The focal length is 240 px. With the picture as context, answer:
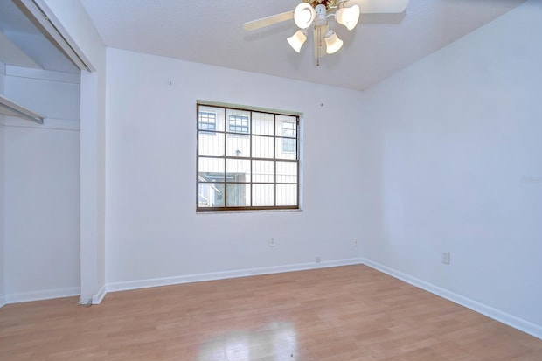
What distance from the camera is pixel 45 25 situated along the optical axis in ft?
5.67

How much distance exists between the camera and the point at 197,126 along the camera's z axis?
3185 millimetres

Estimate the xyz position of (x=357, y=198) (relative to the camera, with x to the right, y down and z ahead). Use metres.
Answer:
(1.41, 0.30, 3.91)

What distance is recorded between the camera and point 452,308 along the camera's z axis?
2.40m

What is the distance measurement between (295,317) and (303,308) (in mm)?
205

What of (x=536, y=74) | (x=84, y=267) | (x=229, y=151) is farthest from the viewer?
(x=229, y=151)

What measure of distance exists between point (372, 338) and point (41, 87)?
4.01 m

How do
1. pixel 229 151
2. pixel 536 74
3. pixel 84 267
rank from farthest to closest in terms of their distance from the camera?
pixel 229 151 → pixel 84 267 → pixel 536 74

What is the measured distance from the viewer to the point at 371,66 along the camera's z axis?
3168 millimetres

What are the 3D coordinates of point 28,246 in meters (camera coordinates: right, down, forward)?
(-2.51, 0.69, 2.53)

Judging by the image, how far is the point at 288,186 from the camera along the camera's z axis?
3.68 meters

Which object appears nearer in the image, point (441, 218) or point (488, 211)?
point (488, 211)

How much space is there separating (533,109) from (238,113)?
3.04 metres

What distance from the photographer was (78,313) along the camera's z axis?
228 centimetres

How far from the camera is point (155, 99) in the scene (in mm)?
2941

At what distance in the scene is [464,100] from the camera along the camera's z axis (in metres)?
2.52

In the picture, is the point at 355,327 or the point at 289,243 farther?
the point at 289,243

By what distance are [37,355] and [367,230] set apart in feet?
12.6

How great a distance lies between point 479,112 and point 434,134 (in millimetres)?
480

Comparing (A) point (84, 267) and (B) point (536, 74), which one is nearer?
(B) point (536, 74)

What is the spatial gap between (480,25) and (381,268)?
3064 mm

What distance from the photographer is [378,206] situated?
11.9ft

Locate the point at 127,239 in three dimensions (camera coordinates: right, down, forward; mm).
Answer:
(-1670, 680, 2826)
